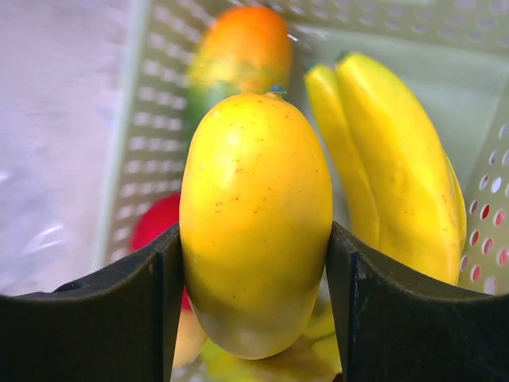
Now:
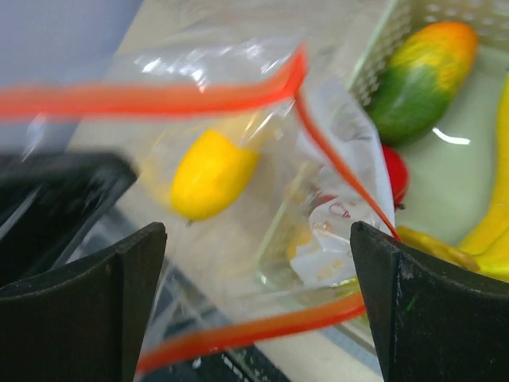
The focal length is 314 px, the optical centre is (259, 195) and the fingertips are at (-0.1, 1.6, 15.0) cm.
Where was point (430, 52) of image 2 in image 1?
[220, 63]
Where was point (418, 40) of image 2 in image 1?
[207, 48]
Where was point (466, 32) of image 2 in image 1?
[258, 21]
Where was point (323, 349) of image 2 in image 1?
out of view
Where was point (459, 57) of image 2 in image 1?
[258, 60]
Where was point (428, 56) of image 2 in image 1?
[218, 69]
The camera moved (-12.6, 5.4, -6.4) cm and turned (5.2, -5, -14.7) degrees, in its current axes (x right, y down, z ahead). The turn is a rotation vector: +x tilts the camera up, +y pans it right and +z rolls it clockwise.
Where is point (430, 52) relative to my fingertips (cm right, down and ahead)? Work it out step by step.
Match in image 1: (220, 63)
Lens distortion: small
Corrected for the turn = (220, 63) rotated by (-5.2, 5, 14.7) degrees = (278, 94)
Shift in x = 278 − 430 = -152 px
Pixels from centre = 278 − 259 = 19 px
Depth = (focal length × move right − pixels from centre × move ahead) / shift = (314 × (-12.6) − 19 × (-6.4)) / (-152) = (-3956.4 − (-121.6)) / (-152) = -3834.8 / (-152) = 25.2 cm
Right of the camera ≈ 13.9 cm
Down from the camera ≈ -11.7 cm
From the fingertips = (right, down, depth) − fingertips = (13.9, -11.7, 25.2) − (-0.1, 1.6, 15.0) = (14.0, -13.3, 10.2) cm
Would closing now pinch that exact spot? no
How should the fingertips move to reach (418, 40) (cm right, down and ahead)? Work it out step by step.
Match in image 1: (207, 48)
Lens distortion: small
Corrected for the turn = (207, 48) rotated by (-5.2, 5, 14.7) degrees = (270, 77)
Shift in x = 270 − 418 = -148 px
Pixels from centre = 270 − 259 = 11 px
Depth = (focal length × move right − pixels from centre × move ahead) / shift = (314 × (-12.6) − 11 × (-6.4)) / (-148) = (-3956.4 − (-70.4)) / (-148) = -3886 / (-148) = 26.3 cm
Right of the camera ≈ 13.5 cm
Down from the camera ≈ -13.2 cm
From the fingertips = (right, down, depth) − fingertips = (13.5, -13.2, 26.3) − (-0.1, 1.6, 15.0) = (13.6, -14.8, 11.3) cm
Would closing now pinch that exact spot? no
